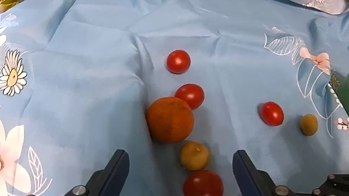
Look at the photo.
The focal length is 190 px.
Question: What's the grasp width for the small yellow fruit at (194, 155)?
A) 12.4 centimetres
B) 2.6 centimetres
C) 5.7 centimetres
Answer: B)

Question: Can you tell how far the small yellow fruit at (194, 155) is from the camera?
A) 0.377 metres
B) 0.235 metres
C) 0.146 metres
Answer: C)

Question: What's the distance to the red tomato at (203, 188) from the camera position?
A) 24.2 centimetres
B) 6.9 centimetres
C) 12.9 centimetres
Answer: C)

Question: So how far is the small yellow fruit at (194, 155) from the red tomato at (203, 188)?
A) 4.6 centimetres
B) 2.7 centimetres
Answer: B)

